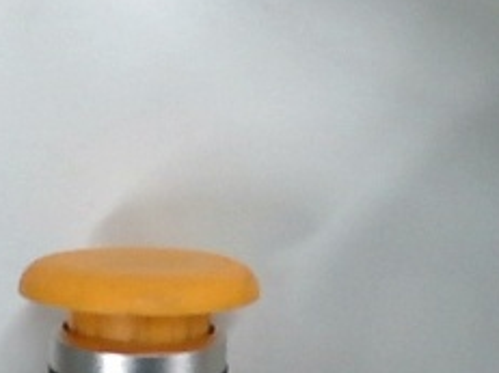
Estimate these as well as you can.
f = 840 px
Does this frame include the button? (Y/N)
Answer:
Y
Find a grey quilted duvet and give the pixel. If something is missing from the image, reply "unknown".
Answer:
unknown
